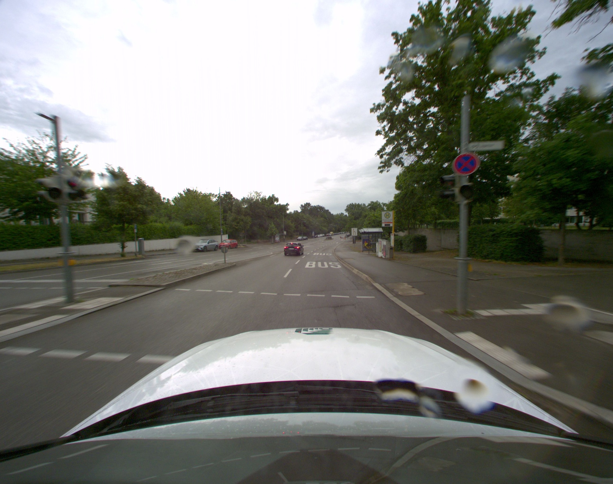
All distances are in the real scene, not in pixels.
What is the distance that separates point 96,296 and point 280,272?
6547 mm

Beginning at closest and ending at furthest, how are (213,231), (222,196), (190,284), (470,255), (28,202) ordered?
(190,284)
(470,255)
(28,202)
(213,231)
(222,196)

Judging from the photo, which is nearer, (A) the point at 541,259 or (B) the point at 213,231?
(A) the point at 541,259

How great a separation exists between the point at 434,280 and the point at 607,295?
360 centimetres

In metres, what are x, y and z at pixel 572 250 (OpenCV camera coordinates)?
(12.75, 0.49, 11.17)

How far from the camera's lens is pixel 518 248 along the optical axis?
10.6m

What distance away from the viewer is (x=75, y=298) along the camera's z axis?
5.47 meters

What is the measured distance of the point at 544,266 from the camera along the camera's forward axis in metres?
9.33

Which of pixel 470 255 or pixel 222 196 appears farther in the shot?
pixel 222 196

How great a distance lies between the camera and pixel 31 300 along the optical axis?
232 inches

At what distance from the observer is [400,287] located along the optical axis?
6.99 meters

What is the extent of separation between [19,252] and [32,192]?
16.6 feet

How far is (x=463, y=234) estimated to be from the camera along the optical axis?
1433cm

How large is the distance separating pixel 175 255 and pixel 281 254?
1116 centimetres

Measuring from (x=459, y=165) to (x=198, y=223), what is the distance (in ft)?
141

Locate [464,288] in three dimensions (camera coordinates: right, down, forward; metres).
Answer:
(4.31, 1.32, 6.45)

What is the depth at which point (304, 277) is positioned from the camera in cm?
963

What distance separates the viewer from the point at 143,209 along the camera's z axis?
19.6 meters

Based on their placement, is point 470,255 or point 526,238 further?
point 470,255

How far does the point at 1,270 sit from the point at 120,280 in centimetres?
1029

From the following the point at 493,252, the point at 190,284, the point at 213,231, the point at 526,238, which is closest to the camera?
the point at 190,284

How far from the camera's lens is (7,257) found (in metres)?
16.5

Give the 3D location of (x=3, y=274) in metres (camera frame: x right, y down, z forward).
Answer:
(-15.16, 1.67, 11.32)
